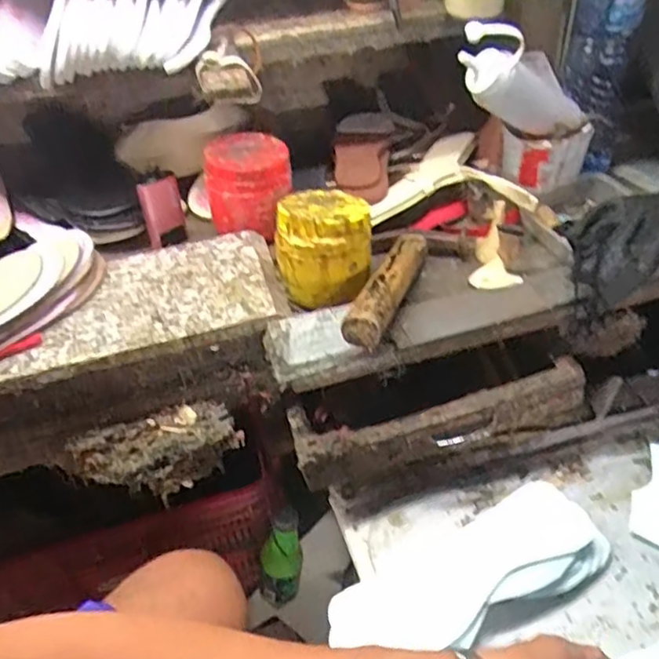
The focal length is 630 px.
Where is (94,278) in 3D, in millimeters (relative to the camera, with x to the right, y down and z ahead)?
(-246, -54, 658)

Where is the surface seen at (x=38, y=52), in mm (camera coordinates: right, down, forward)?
(-310, -294, 670)

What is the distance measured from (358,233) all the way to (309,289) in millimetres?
76

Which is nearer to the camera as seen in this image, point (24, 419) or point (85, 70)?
point (24, 419)

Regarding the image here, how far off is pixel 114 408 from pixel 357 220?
302mm

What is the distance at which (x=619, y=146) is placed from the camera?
796 mm

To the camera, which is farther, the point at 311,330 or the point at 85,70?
the point at 85,70

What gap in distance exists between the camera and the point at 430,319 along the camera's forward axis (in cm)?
61.7

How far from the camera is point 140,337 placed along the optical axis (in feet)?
1.961

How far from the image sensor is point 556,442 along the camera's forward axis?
691mm

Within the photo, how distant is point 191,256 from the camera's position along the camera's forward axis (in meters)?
0.685

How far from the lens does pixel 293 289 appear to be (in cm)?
64.6

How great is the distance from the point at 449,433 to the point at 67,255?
43.3 centimetres

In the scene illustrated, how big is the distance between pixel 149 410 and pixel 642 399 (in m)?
0.560

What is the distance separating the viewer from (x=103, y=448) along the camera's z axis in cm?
61.9

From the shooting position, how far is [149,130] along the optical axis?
806mm

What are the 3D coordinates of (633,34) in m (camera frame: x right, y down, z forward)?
(0.333, -0.323, 0.689)

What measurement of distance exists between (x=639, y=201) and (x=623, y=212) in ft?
0.082

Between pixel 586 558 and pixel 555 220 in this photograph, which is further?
pixel 555 220

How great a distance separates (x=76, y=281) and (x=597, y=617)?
1.910 ft

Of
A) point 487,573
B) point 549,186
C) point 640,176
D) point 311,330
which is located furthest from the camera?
point 640,176

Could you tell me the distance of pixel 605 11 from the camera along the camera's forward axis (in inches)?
26.60

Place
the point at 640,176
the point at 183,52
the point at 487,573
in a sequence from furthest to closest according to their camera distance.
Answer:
the point at 640,176, the point at 183,52, the point at 487,573
